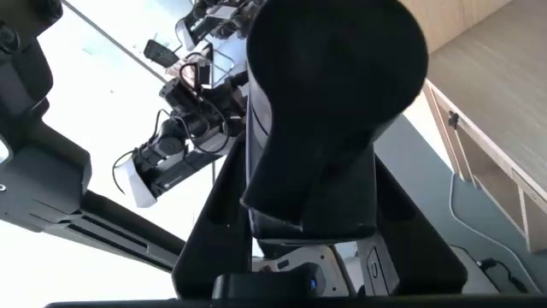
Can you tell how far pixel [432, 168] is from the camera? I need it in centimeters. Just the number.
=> 130.4
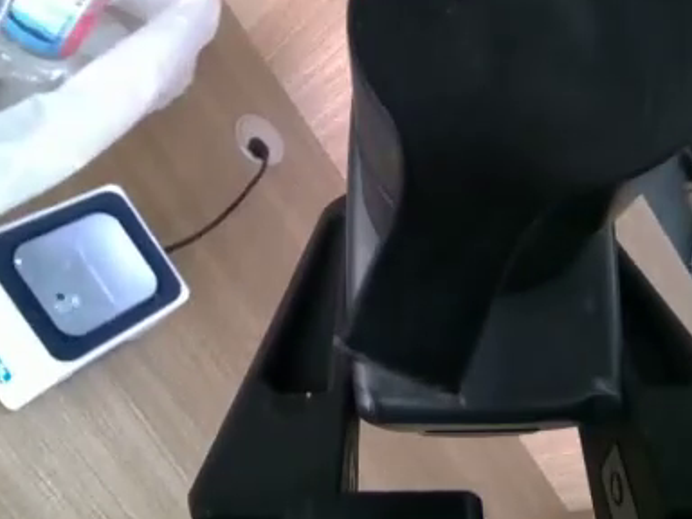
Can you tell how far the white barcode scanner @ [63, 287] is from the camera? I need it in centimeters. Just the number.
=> 36.7
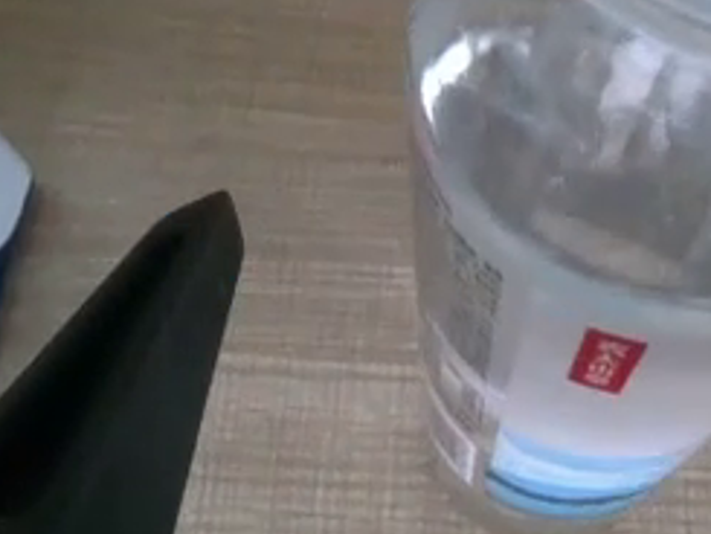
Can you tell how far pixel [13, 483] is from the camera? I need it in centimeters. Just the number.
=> 8.2
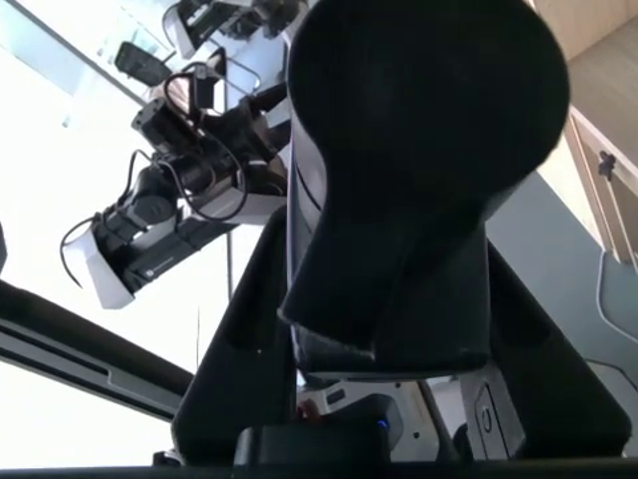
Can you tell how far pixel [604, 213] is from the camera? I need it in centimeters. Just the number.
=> 92.8
